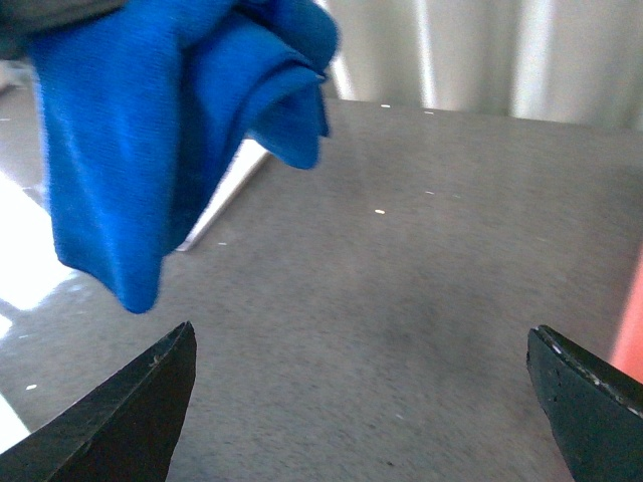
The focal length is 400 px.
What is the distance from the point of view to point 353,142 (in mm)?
639

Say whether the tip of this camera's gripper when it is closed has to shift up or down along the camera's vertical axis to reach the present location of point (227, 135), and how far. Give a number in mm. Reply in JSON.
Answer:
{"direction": "up", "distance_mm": 70}

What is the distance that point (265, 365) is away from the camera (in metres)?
0.411

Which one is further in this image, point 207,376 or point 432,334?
point 207,376

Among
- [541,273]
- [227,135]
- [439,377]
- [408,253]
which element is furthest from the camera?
[408,253]

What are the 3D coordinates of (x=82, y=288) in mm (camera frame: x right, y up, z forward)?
(-343, -62, 569)

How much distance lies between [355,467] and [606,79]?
534mm

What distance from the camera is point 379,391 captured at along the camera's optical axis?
1.189ft

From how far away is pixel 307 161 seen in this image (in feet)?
0.739

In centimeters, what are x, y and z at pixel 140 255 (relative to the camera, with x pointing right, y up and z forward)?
(-7.4, -0.4, 16.3)

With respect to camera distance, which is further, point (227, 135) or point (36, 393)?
point (36, 393)

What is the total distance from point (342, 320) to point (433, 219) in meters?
0.169

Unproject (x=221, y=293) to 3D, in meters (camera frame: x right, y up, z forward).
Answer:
(-0.123, -0.059, 0.492)

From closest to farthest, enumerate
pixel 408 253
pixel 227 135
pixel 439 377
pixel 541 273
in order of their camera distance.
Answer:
pixel 227 135 < pixel 439 377 < pixel 541 273 < pixel 408 253

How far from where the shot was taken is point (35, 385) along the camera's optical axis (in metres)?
0.475

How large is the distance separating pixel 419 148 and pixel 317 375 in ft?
1.190

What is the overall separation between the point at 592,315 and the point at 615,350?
0.035 m

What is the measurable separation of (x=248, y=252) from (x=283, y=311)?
116mm

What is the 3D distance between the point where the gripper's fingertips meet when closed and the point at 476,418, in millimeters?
281

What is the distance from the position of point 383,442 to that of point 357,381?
5.9 cm

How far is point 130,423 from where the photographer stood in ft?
0.238

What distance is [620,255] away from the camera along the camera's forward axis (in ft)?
1.262

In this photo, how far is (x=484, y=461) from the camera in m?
0.305

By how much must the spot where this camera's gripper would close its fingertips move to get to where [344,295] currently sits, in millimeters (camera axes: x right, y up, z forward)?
(17, -33, 343)

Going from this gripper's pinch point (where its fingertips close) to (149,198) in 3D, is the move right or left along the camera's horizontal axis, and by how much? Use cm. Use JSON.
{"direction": "left", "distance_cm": 7.6}

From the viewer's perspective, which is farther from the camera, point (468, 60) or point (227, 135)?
point (468, 60)

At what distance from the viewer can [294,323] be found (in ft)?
1.427
